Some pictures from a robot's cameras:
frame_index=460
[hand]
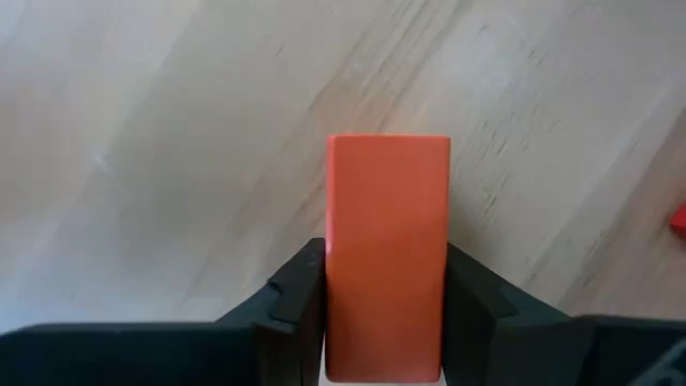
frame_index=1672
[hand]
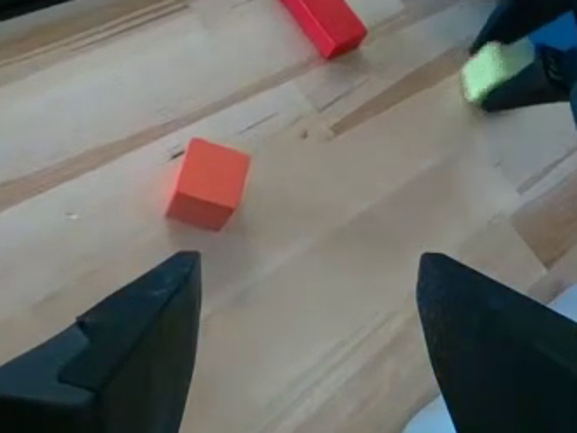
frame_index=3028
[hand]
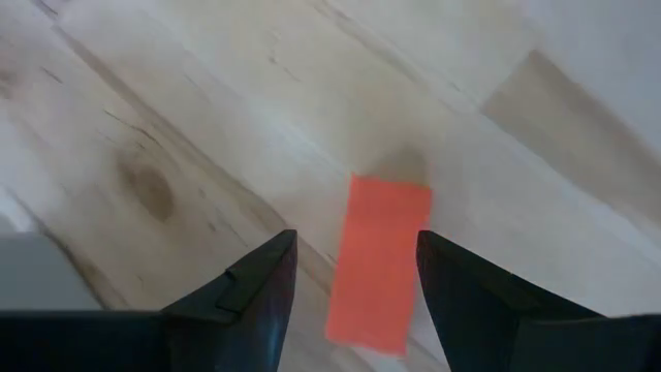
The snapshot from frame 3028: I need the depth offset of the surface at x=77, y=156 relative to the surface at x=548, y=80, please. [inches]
1.5 inches.
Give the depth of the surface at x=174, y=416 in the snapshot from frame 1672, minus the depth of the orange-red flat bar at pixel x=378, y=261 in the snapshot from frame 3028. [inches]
-1.2 inches.
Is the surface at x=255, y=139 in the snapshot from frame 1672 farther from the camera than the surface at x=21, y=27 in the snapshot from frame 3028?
Yes.
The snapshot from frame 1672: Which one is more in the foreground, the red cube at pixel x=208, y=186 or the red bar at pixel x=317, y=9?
The red cube.
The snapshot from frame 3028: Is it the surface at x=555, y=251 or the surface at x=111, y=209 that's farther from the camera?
The surface at x=111, y=209.
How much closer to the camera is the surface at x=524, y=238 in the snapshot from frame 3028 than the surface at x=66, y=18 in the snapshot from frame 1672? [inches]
6.7 inches.
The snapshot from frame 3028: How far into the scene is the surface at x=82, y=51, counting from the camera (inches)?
6.4 inches.
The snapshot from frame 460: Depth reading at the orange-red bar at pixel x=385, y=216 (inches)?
3.2 inches.
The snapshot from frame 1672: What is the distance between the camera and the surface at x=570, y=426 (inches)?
2.6 inches.
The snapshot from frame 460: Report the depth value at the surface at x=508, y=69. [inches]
4.2 inches.
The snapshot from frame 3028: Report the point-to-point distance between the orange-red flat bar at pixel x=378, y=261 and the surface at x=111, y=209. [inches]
5.0 inches.
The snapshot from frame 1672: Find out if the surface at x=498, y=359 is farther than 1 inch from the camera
Yes.
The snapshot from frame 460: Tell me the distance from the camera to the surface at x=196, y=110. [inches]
4.3 inches.
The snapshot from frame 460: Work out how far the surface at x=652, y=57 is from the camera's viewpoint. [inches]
4.1 inches.
